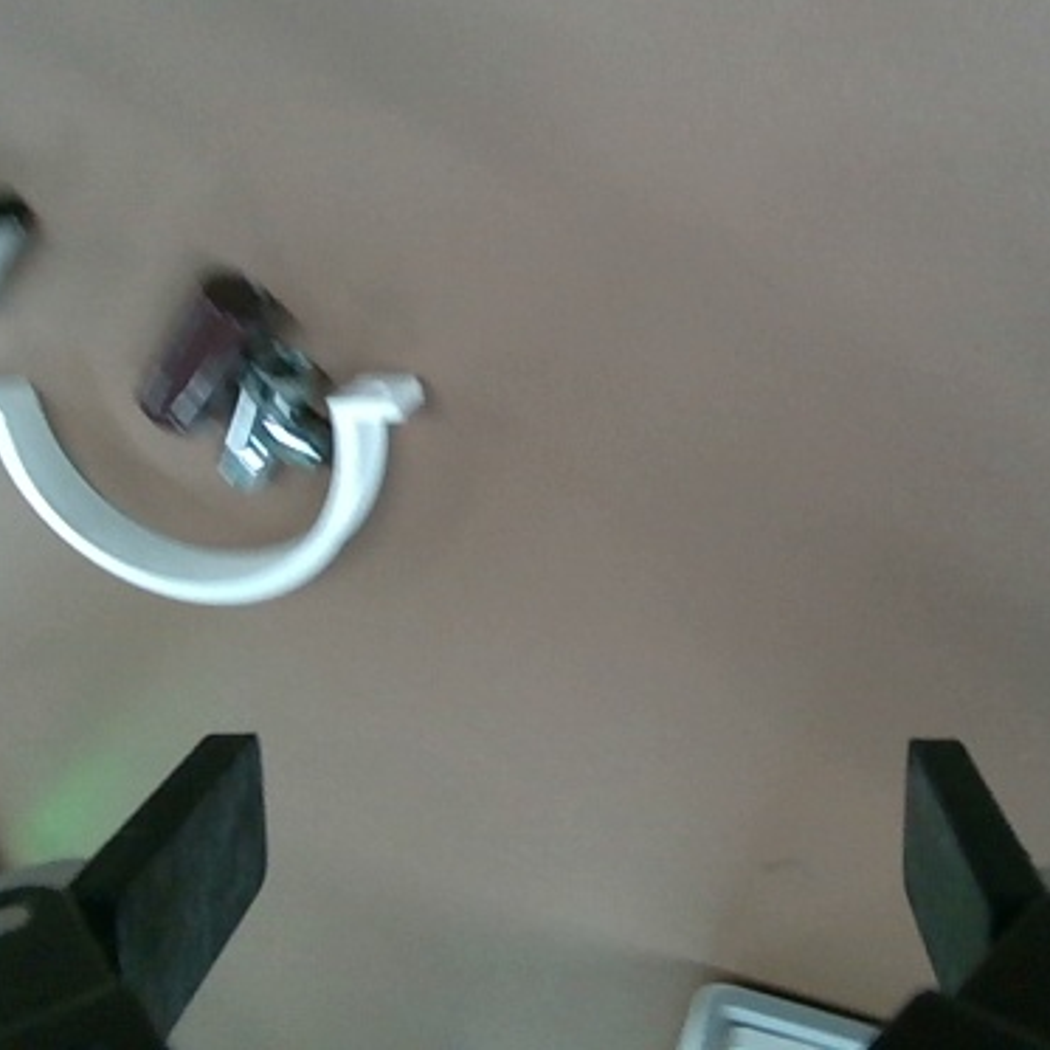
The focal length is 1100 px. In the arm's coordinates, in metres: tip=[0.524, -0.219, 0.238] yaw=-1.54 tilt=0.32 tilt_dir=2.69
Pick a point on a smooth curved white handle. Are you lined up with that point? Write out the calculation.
Smooth curved white handle: at (159, 564)
Where the gripper would land: (726, 316)
Error right in the picture ≈ -0.235 m
Error up in the picture ≈ -0.112 m
Picture right, in the arm's axes = (cos(yaw), sin(yaw)) = (cos(-1.54), sin(-1.54)) = (0.031, -1.000)
Picture up, in the arm's axes = (-sin(yaw), cos(yaw)) = (1.000, 0.031)
Move = error right · picture right + error up · picture up = -0.235 · (0.031, -1.000) + (-0.112) · (1.000, 0.031) = (-0.119, 0.232) m
Target = tip + move = (0.524, -0.219) + (-0.119, 0.232) = (0.405, 0.013) m
Length of the move = √((-0.119)² + 0.232²) = 0.261 m
Lined up (within 0.02 m)? 0.261 ≥ 0.02, so no
